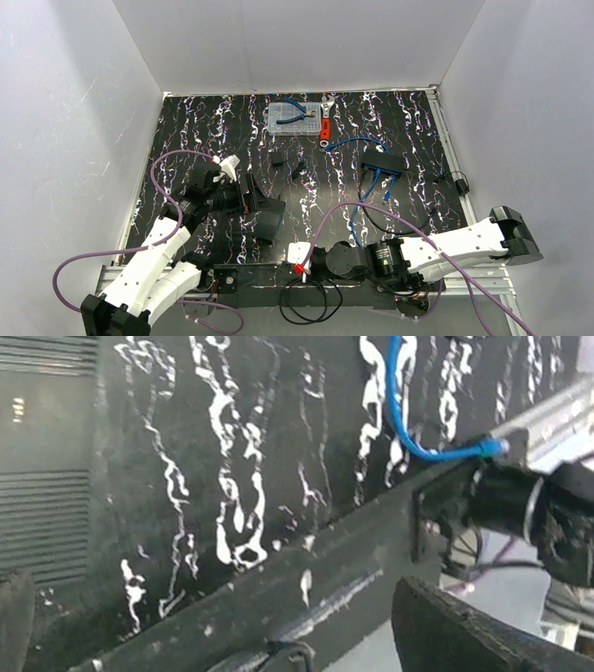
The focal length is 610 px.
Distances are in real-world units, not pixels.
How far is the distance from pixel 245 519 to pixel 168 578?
0.062 meters

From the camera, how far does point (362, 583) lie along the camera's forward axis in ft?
1.595

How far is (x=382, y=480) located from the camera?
47.0 centimetres

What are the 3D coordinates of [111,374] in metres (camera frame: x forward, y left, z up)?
(0.273, 0.085, 0.060)

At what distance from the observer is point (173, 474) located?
0.316 m

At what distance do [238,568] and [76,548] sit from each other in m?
0.136

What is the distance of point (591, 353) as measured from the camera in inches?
29.37

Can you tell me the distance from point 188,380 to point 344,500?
17.1 cm

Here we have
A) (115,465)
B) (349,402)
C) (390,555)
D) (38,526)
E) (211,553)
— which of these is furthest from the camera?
(390,555)

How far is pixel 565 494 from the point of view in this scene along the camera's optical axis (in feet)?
1.654

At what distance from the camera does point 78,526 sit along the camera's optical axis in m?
0.250

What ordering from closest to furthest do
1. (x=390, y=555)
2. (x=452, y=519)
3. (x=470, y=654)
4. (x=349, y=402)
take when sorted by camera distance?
(x=470, y=654)
(x=349, y=402)
(x=390, y=555)
(x=452, y=519)

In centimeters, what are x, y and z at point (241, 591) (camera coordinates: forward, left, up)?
(38.2, 3.6, -5.5)

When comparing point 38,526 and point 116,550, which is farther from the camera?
point 116,550

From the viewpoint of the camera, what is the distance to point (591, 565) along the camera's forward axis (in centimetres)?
49.3

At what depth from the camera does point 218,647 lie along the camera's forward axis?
379 mm

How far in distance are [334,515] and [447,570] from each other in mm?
202

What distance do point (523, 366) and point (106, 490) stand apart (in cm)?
45.9

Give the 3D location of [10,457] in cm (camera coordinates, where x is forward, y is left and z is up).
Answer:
(22.0, 10.9, 1.8)

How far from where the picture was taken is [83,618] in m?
0.294

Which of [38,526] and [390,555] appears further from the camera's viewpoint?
[390,555]

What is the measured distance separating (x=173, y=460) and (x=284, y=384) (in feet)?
0.293
